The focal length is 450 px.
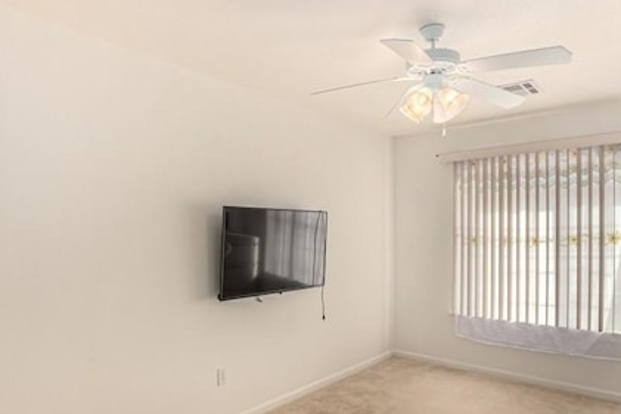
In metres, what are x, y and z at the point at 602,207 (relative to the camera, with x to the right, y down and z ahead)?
(2.40, 0.01, 3.69)

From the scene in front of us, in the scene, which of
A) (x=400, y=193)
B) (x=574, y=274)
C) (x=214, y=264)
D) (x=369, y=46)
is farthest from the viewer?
(x=400, y=193)

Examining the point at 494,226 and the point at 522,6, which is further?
the point at 494,226

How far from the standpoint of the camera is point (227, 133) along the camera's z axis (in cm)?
325

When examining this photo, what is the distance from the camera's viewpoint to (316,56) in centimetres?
278

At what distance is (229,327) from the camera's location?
3.19 meters

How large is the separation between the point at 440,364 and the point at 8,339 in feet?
12.7

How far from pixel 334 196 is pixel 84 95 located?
2322 mm

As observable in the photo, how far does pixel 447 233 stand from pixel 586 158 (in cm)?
140

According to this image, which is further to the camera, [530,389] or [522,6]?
[530,389]

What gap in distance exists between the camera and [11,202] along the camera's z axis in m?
2.18

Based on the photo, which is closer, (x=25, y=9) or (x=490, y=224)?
(x=25, y=9)

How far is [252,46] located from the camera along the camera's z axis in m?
2.65

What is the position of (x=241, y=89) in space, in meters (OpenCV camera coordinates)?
(-0.51, -0.86, 3.36)

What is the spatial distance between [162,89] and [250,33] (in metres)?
0.74

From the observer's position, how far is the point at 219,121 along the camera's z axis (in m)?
3.19

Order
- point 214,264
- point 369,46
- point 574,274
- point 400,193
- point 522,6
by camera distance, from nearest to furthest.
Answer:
point 522,6
point 369,46
point 214,264
point 574,274
point 400,193

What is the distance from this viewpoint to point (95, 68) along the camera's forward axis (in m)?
2.54

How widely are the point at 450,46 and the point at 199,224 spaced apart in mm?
1907

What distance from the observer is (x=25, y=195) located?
2.23 metres

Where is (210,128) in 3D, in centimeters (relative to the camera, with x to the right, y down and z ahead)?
(-69, -54, 313)

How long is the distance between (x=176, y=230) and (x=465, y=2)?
2.07 m

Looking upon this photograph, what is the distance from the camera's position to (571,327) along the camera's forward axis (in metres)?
3.83
